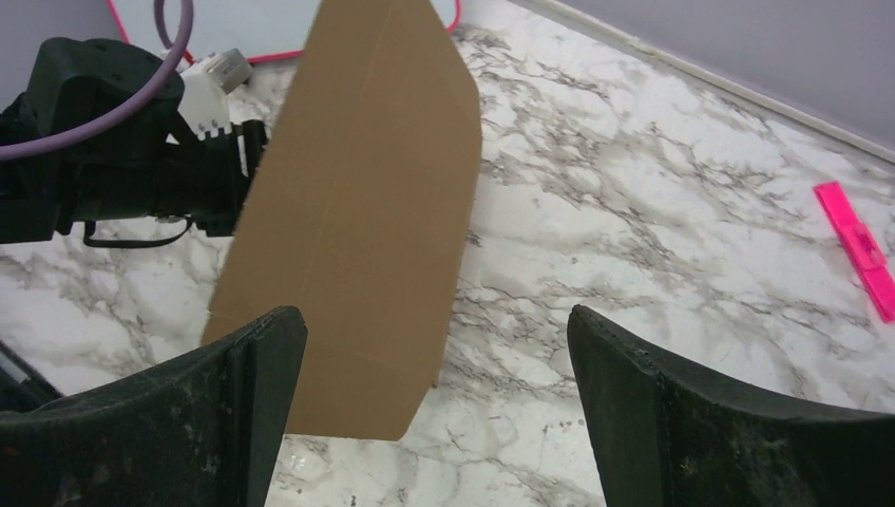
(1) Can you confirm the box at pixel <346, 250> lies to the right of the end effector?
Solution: no
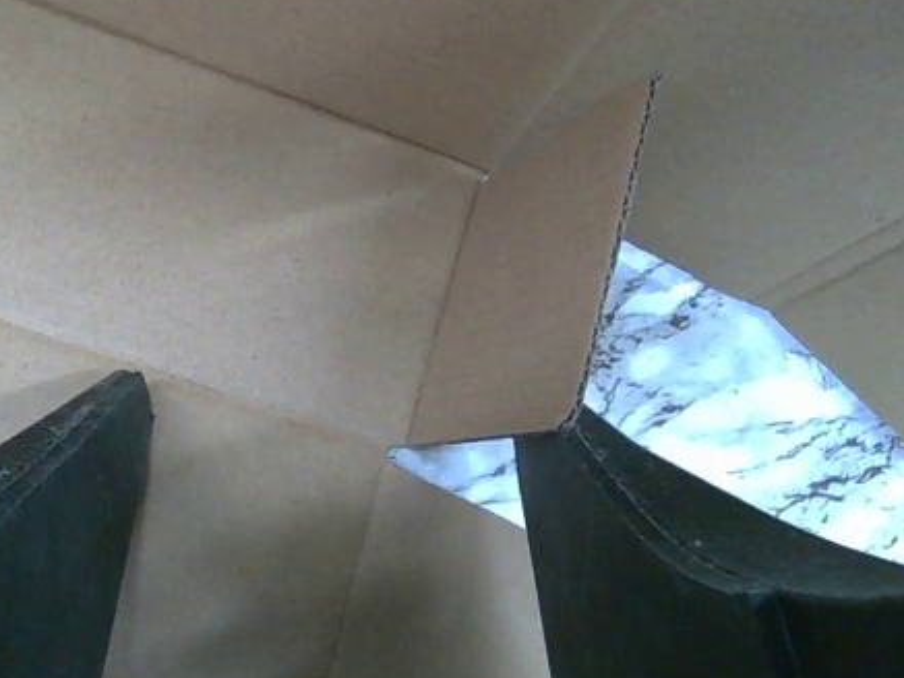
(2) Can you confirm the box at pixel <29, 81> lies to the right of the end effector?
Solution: no
